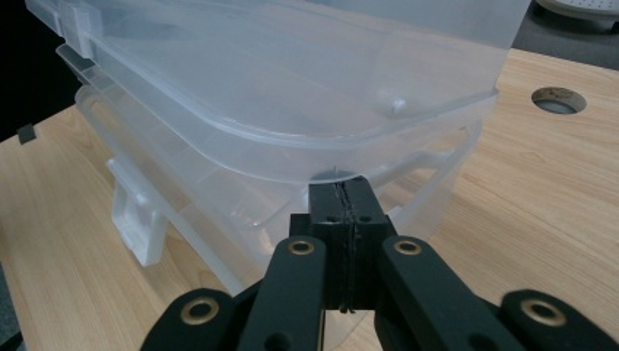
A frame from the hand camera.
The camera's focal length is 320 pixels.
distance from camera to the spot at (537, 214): 260 millimeters
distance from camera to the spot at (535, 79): 373 millimeters
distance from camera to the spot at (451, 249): 252 millimeters
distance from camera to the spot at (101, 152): 405 millimeters
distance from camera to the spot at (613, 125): 310 millimeters
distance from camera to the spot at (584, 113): 327 millimeters
